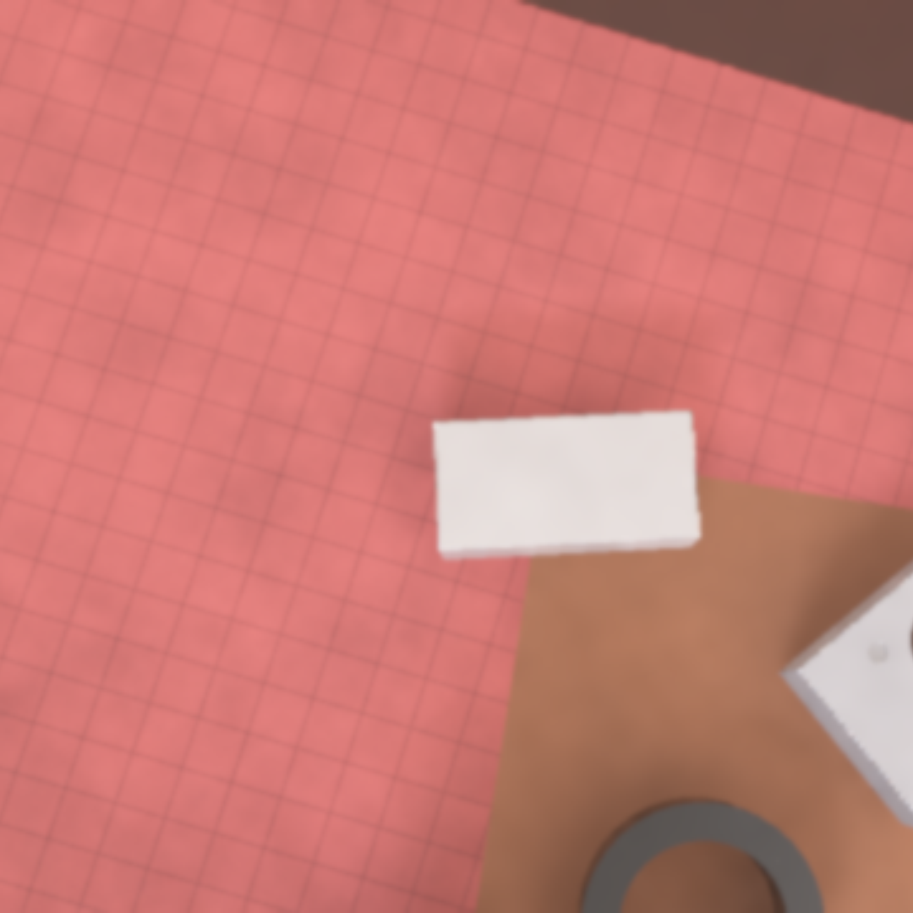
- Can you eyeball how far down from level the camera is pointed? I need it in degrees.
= 81
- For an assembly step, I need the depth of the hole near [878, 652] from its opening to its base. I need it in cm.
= 0.4
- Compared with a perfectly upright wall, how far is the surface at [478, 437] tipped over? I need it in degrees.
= 90
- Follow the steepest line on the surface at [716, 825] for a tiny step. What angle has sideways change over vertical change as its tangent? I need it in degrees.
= 90
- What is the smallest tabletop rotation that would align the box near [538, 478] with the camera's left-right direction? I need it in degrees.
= 2
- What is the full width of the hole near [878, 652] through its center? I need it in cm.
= 0.9
